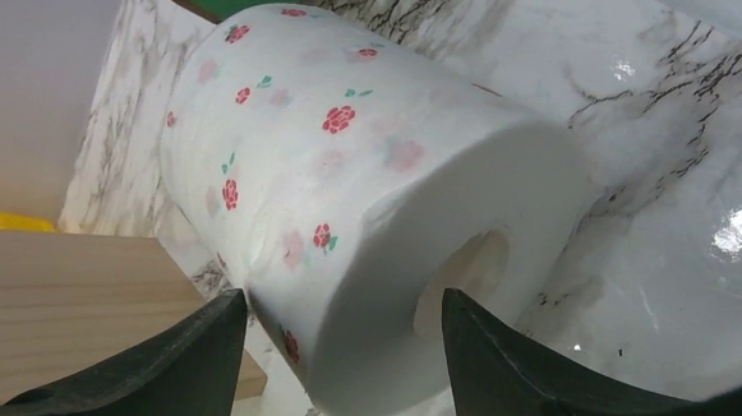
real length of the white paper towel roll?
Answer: It's 0.142 m long.
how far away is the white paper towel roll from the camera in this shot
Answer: Depth: 0.121 m.
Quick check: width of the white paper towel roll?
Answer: I'd say 0.089 m.
